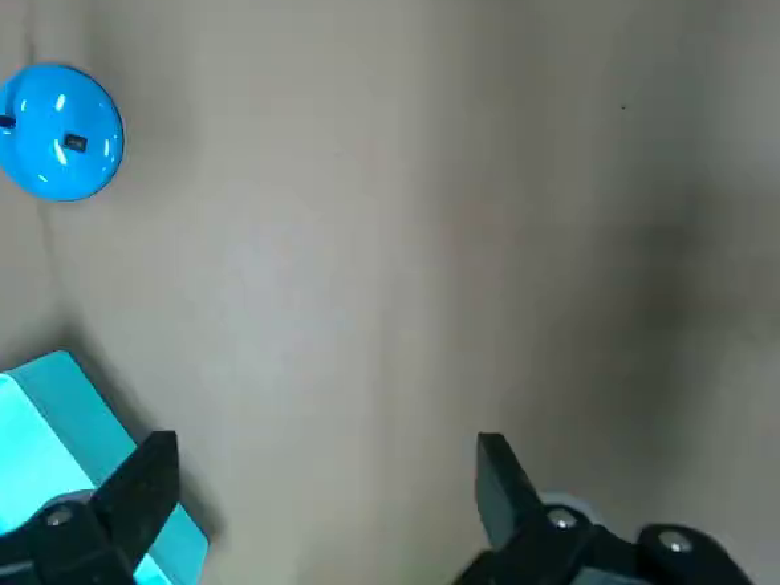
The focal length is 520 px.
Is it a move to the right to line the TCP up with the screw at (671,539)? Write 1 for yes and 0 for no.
1
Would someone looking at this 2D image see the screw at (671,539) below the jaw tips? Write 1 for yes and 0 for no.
1.
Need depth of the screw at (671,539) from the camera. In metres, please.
0.090 m.
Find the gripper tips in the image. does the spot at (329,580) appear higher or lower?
Lower.
